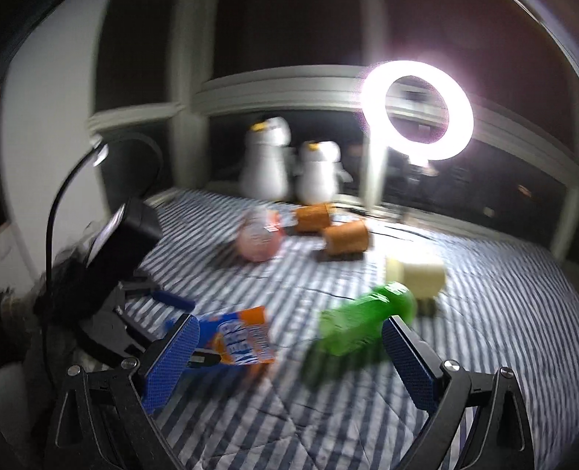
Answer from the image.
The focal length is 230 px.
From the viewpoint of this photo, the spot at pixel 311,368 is 0.232 meters away.
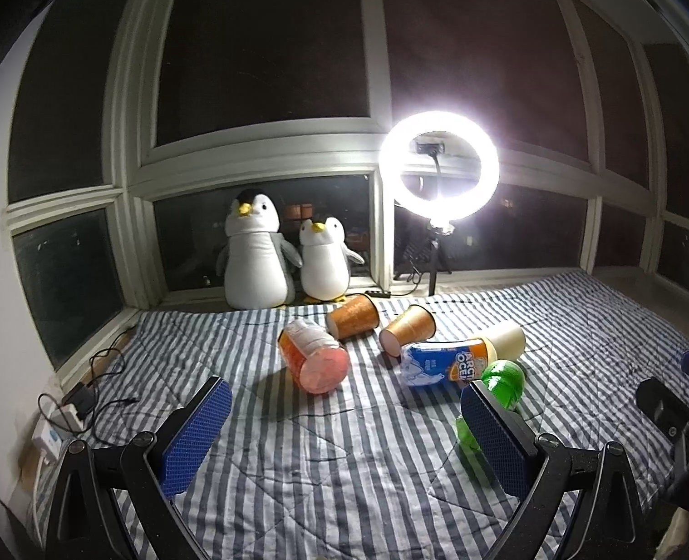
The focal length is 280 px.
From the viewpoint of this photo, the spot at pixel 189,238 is 0.739 meters away.
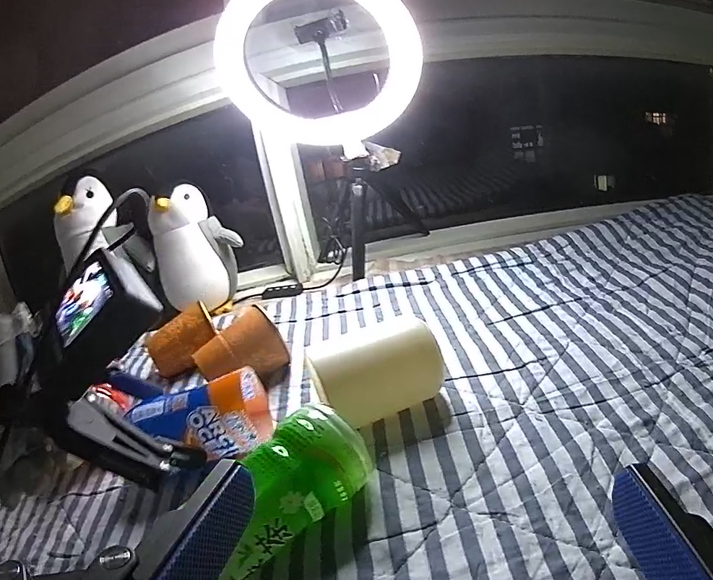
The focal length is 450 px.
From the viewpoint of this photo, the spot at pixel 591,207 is 0.741 meters away.
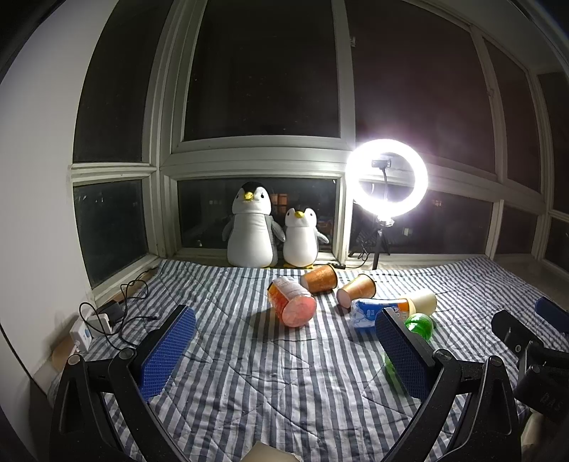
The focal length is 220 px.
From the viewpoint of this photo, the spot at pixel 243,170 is 0.739 meters away.
